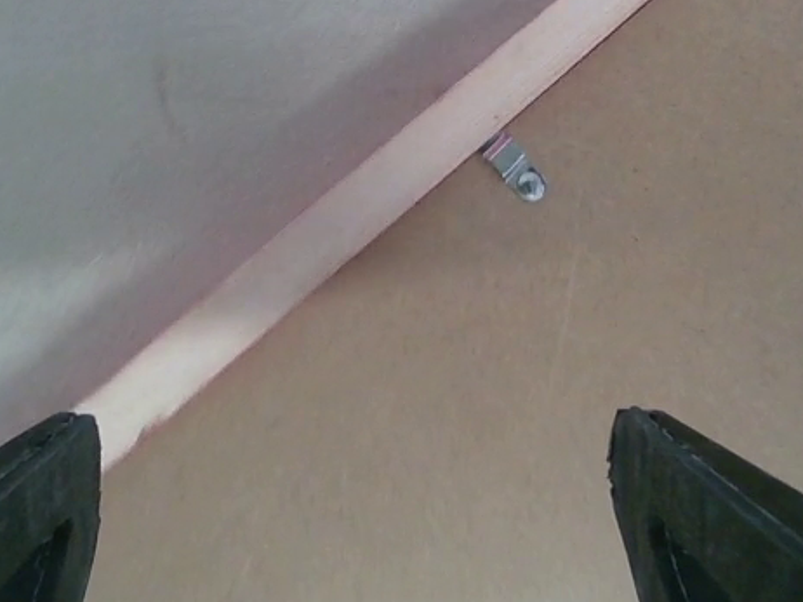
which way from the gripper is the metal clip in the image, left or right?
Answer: right
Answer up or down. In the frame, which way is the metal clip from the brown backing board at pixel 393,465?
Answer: up
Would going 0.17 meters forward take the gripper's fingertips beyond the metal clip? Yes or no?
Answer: yes
